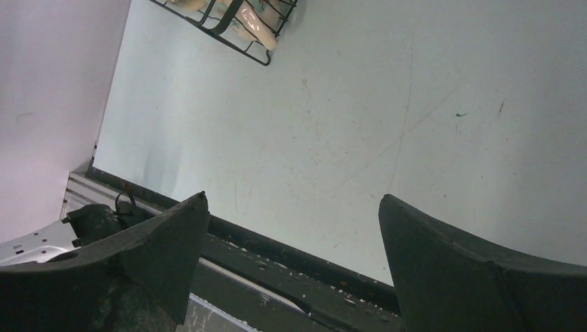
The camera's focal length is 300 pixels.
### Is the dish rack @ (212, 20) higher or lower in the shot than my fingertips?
In the shot, the dish rack @ (212, 20) appears higher than the fingertips.

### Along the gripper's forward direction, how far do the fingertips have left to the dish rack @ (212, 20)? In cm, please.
The axial distance from the jaws to the dish rack is 29.9 cm.

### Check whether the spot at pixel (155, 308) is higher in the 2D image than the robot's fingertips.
No.

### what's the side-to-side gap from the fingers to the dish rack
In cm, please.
The horizontal offset in the image from the tool tip to the dish rack is 10.3 cm left.

